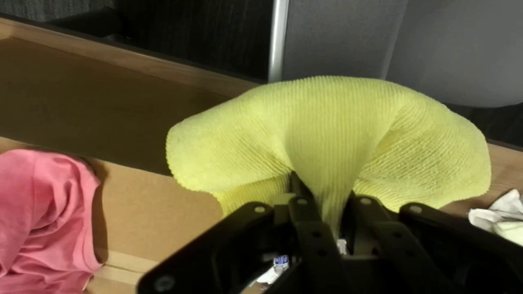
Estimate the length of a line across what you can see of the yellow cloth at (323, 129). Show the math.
True size ≈ 7.7 cm
Endpoints: (315, 77), (338, 227)
Size in the image = sqrt((338 - 315)^2 + (227 - 77)^2) = 152 px
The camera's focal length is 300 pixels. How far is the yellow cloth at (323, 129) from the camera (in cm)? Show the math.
Distance = focal length * true size / size in the image = 300 * 7.7 / 152 = 15.2 cm
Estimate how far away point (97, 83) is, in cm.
46.3
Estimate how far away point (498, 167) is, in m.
0.608
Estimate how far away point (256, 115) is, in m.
0.161
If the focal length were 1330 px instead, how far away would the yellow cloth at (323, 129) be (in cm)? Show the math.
Distance = focal length * true size / size in the image = 1330 * 7.7 / 152 = 67.4 cm
